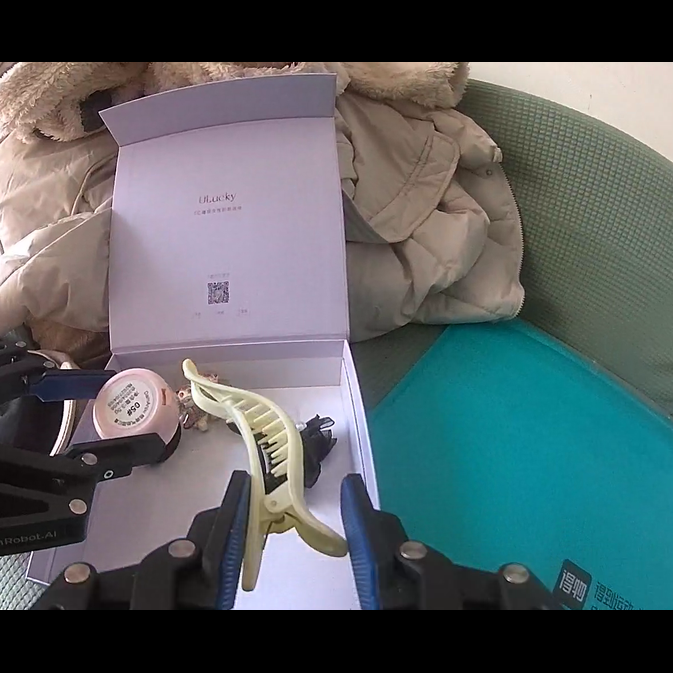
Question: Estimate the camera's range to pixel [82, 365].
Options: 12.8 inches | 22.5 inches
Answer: 12.8 inches

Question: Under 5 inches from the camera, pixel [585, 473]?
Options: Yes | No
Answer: No

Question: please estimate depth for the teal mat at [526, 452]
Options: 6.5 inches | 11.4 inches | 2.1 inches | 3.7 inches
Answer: 11.4 inches

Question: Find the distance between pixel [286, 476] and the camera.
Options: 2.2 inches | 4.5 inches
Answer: 4.5 inches

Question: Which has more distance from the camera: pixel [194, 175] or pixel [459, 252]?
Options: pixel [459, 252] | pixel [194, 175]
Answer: pixel [459, 252]

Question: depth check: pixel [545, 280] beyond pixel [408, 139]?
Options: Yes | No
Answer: Yes

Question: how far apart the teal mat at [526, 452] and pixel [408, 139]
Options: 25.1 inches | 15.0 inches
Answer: 15.0 inches

